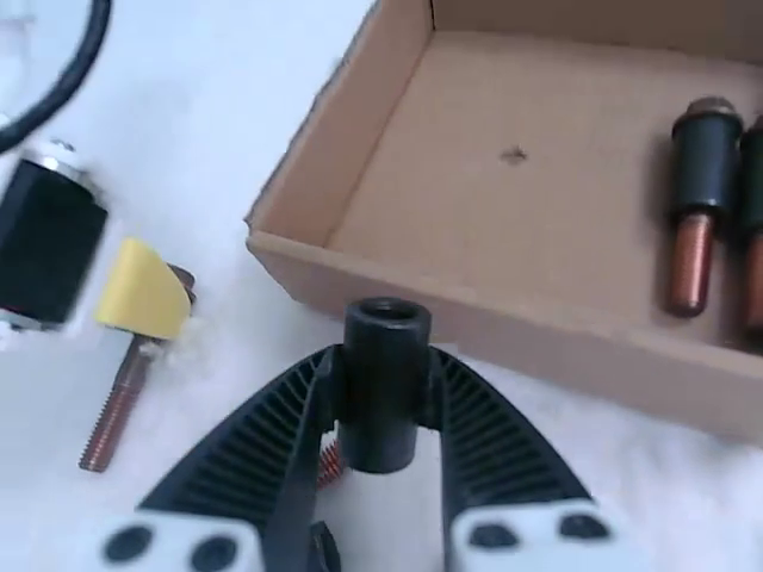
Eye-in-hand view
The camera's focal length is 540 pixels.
Q1. Can you tell how far the copper bolt near (693, 249) is from the camera? (in inches)
A1. Approximately 6.5 in

Q2. What would a ruler say the copper bolt near (693, 249) is, lengthwise? (in inches)
A2. Approximately 1.3 in

Q3. Give the depth of the cardboard box near (475, 169) relative to the camera. (in inches)
A3. Approximately 8.2 in

